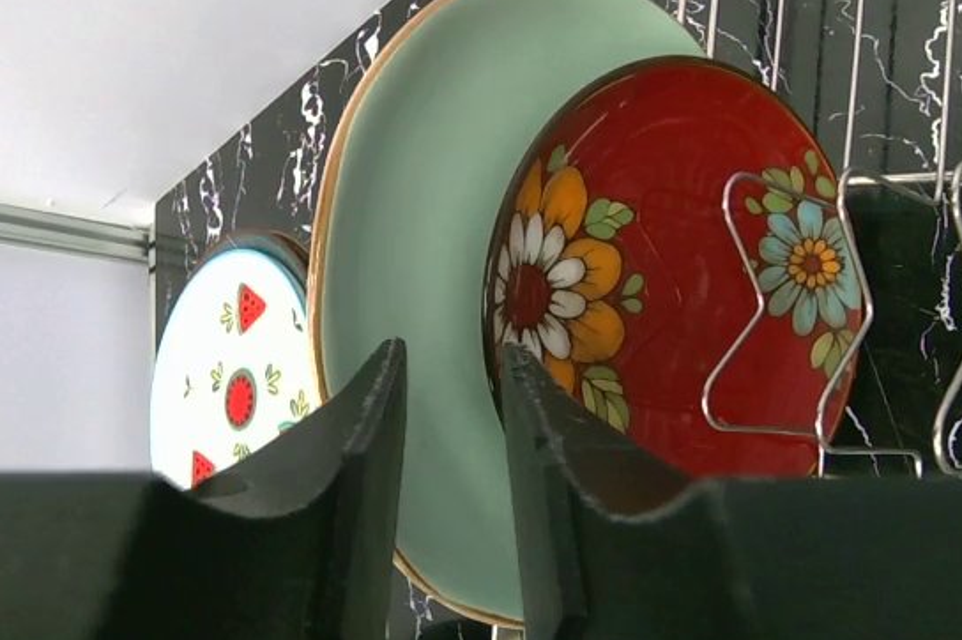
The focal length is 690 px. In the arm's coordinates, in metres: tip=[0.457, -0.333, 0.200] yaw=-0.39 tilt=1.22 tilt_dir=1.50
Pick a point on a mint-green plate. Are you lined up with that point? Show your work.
Mint-green plate: at (441, 122)
Where the gripper would land if lowered straight down: (653, 386)
Error right in the image ≈ -0.012 m
Error up in the image ≈ 0.060 m
Image right, in the arm's axes = (cos(yaw), sin(yaw)) = (cos(-0.39), sin(-0.39)) = (0.925, -0.380)
Image up, in the arm's axes = (-sin(yaw), cos(yaw)) = (0.380, 0.925)
Move = error right · image right + error up · image up = -0.012 · (0.925, -0.380) + 0.060 · (0.380, 0.925) = (0.012, 0.060) m
New position = tip + move = (0.457, -0.333) + (0.012, 0.060) = (0.469, -0.273) m
Length of the move = √(0.012² + 0.060²) = 0.061 m
Lined up (within 0.02 m)? 0.061 ≥ 0.02, so no
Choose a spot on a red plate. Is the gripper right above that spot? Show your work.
Red plate: at (618, 274)
Where the gripper would land if lowered straight down: (653, 386)
Error right in the image ≈ -0.003 m
Error up in the image ≈ 0.033 m
Image right, in the arm's axes = (cos(yaw), sin(yaw)) = (cos(-0.39), sin(-0.39)) = (0.925, -0.380)
Image up, in the arm's axes = (-sin(yaw), cos(yaw)) = (0.380, 0.925)
Move = error right · image right + error up · image up = -0.003 · (0.925, -0.380) + 0.033 · (0.380, 0.925) = (0.010, 0.032) m
New position = tip + move = (0.457, -0.333) + (0.010, 0.032) = (0.467, -0.301) m
Length of the move = √(0.010² + 0.032²) = 0.034 m
Lined up (within 0.02 m)? 0.034 ≥ 0.02, so no
